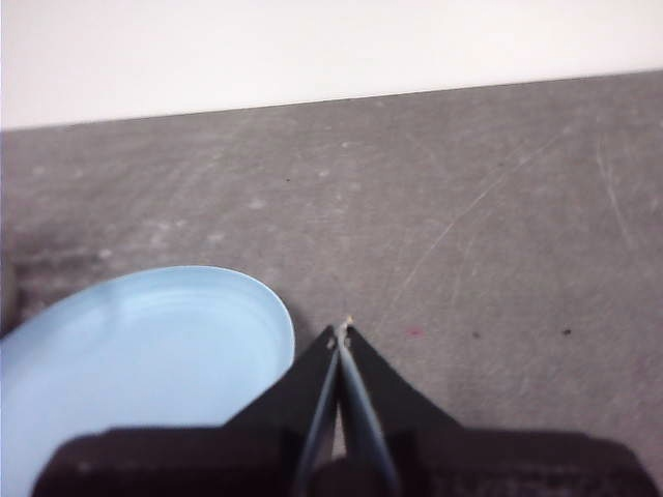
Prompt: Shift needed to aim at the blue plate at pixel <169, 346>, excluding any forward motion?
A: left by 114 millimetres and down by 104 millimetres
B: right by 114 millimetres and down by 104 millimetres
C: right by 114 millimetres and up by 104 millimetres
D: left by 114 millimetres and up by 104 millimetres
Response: A

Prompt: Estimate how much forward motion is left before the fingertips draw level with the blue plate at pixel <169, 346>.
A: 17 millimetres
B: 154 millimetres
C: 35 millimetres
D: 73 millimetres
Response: B

